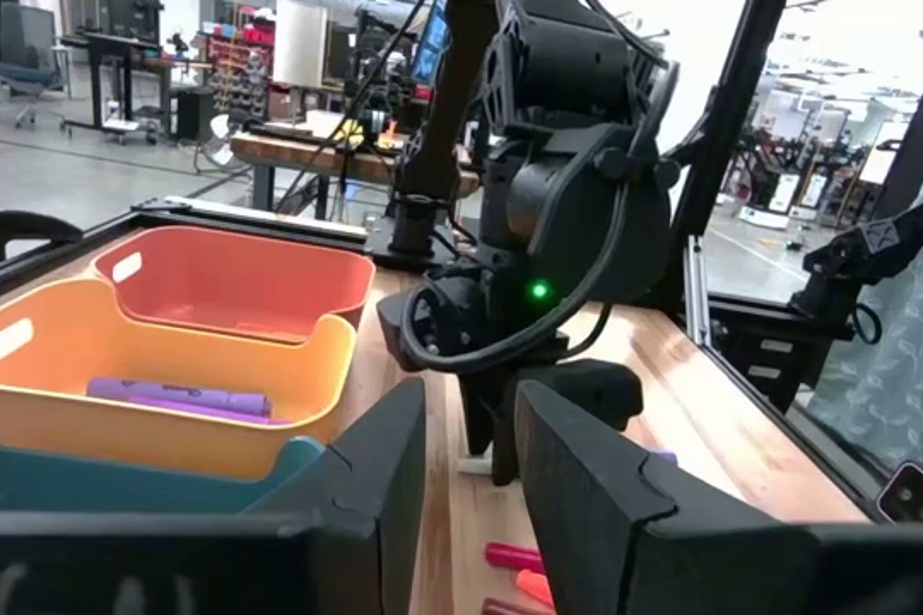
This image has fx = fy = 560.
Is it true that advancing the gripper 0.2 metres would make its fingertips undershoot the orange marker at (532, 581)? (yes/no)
no
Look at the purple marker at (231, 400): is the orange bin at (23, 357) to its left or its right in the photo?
left
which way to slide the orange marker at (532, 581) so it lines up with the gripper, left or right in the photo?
left
